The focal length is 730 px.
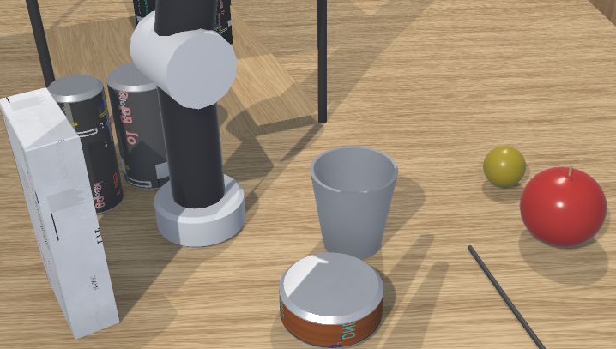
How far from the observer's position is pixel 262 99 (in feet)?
2.99

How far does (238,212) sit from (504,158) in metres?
0.27

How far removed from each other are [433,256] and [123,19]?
70.2cm

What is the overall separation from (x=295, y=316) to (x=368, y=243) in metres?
0.12

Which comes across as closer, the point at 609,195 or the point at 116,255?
the point at 116,255

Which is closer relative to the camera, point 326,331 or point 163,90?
point 326,331

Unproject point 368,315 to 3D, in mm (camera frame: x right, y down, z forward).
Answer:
(47, 110, 568)

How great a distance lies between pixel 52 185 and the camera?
51.3 centimetres

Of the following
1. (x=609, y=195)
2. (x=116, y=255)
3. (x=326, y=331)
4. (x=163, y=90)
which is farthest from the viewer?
(x=609, y=195)

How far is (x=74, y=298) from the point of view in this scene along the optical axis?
56.9 cm

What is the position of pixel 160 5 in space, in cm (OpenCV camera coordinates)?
(-11.8, -13.6, 58.6)

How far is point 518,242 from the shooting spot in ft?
2.26

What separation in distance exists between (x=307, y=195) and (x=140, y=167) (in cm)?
17.5

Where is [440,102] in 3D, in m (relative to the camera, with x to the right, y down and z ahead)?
(0.167, -0.091, 0.923)

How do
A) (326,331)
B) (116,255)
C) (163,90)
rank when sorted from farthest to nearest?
(116,255), (163,90), (326,331)

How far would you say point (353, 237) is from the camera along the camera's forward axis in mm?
648

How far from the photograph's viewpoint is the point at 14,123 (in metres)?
0.52

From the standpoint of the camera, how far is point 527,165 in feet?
2.62

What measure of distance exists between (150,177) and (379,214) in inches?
10.04

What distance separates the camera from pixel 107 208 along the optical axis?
729 millimetres

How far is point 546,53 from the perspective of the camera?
1.04 m

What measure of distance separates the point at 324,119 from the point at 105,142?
0.933 ft
